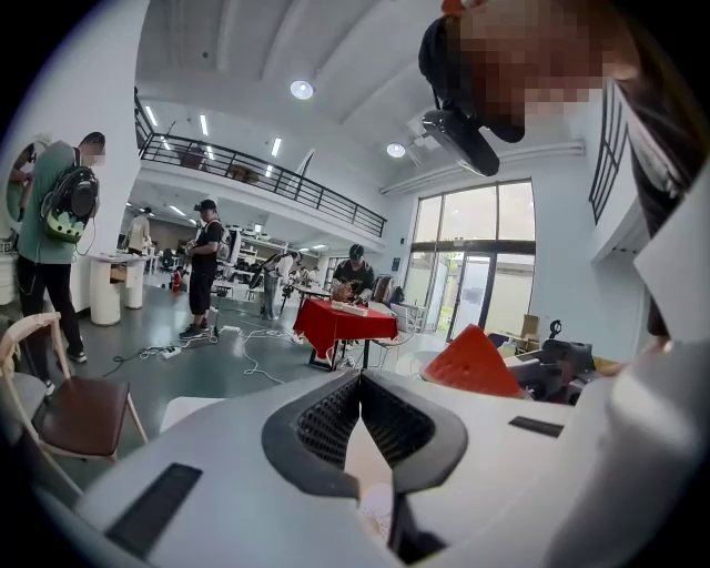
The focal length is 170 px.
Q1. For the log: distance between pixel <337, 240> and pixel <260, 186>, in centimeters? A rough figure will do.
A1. 299

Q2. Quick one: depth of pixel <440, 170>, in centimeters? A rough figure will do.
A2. 406

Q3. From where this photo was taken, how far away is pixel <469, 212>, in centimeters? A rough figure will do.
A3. 400

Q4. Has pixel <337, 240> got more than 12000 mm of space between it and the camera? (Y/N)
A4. N.

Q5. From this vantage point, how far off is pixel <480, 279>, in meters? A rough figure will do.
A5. 3.66

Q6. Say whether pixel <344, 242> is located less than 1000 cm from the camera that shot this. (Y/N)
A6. Y.

